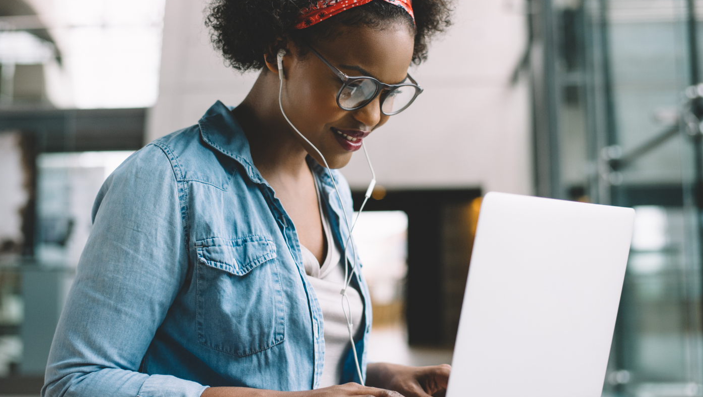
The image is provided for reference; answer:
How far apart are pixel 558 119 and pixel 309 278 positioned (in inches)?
155

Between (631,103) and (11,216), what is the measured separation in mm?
4765

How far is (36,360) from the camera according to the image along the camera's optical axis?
5.08 metres

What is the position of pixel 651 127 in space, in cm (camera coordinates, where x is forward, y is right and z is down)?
(350, 159, -38)

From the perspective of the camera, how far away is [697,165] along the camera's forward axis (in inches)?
119

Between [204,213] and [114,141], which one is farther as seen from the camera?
[114,141]

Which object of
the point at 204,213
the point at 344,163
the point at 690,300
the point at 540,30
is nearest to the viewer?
the point at 204,213

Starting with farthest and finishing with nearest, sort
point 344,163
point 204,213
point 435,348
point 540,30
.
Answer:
1. point 435,348
2. point 540,30
3. point 344,163
4. point 204,213

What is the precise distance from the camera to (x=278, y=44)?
3.19 ft

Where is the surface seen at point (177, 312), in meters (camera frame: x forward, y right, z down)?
(0.82, -0.22, 0.14)

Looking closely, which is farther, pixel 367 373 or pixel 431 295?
pixel 431 295

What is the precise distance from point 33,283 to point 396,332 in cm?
811

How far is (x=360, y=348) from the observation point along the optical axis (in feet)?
3.45

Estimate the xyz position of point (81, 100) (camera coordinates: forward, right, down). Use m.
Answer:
(5.53, -2.32, -0.85)

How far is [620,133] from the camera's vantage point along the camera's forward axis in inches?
151

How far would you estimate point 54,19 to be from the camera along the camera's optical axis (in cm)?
578

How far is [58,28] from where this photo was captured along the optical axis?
5.67 metres

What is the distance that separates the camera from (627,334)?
3899mm

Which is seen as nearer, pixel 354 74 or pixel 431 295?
pixel 354 74

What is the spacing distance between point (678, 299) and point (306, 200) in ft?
9.53

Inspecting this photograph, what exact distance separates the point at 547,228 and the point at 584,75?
12.2 ft

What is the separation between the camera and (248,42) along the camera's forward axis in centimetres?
105

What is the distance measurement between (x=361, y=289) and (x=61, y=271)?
4.76 meters
